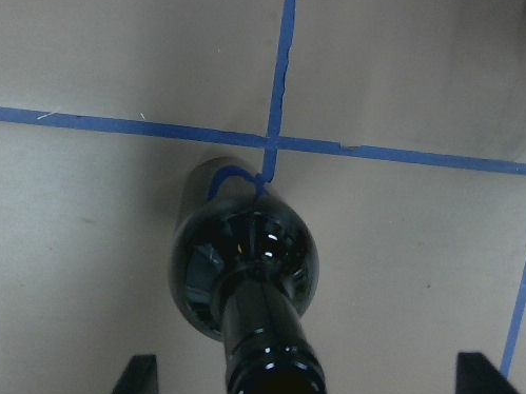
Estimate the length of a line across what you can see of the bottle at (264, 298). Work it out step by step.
True span: about 6.3 cm
Edge pixels: (176, 304), (312, 295)
Span in pixels = sqrt((312 - 176)^2 + (304 - 295)^2) = 136 px
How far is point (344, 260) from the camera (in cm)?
40.4
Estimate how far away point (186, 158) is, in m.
0.367
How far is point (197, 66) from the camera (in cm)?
35.6
